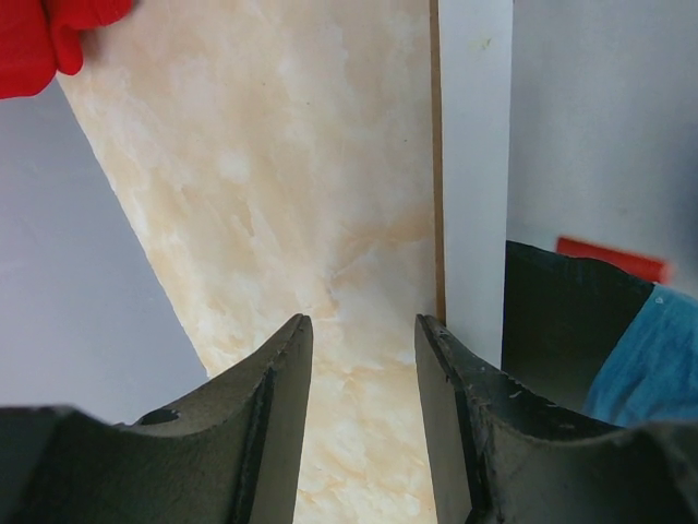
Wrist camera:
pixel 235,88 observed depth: 16 cm.
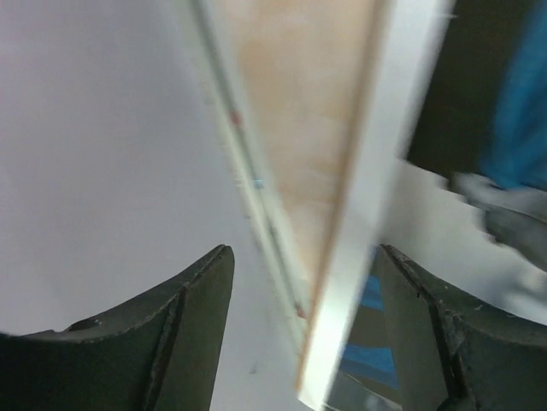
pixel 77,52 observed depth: 16 cm.
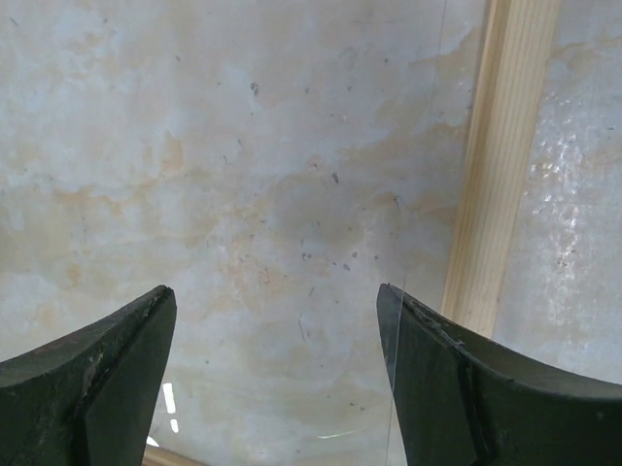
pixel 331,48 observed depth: 18 cm.
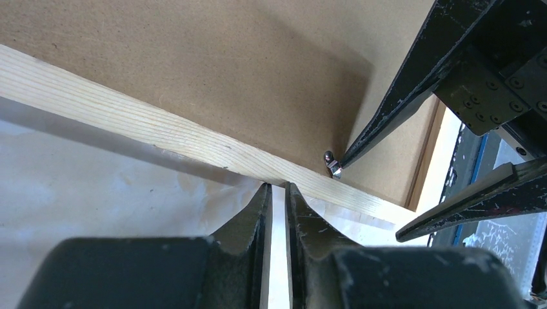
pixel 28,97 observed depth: 9 cm.
